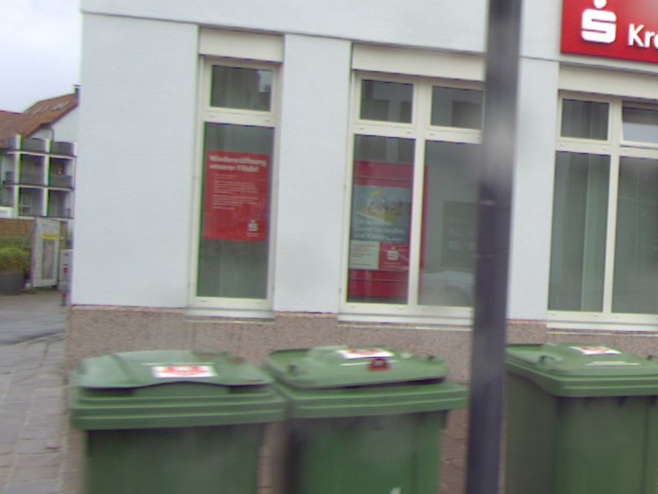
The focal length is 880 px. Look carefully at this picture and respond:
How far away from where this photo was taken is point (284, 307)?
880cm

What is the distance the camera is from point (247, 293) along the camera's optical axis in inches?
358

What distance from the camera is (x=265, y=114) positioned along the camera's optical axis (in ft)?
29.7

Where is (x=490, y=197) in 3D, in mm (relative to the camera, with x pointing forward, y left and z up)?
(3113, -577, 174)

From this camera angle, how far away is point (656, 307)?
9337 mm

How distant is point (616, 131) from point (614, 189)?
65cm

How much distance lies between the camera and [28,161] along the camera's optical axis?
87932 mm

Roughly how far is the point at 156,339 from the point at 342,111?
275cm

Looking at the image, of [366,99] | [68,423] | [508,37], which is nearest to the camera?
[508,37]

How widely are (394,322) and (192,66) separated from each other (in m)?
3.08

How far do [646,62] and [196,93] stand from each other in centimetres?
458

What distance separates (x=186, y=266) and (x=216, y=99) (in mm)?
1637

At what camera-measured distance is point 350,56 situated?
29.2 ft

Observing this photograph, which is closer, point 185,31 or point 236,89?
point 185,31

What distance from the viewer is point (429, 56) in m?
8.89

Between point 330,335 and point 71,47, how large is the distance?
340 centimetres

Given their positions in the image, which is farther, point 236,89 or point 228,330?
point 236,89

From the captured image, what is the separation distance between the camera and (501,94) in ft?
9.98

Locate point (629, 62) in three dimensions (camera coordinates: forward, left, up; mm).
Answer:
(8835, -3138, 1880)

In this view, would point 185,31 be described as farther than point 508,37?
Yes

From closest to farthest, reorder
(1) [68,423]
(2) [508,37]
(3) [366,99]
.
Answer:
(2) [508,37], (1) [68,423], (3) [366,99]

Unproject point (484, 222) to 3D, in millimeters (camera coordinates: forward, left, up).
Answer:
(3090, -550, 84)

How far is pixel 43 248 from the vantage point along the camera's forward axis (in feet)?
87.3
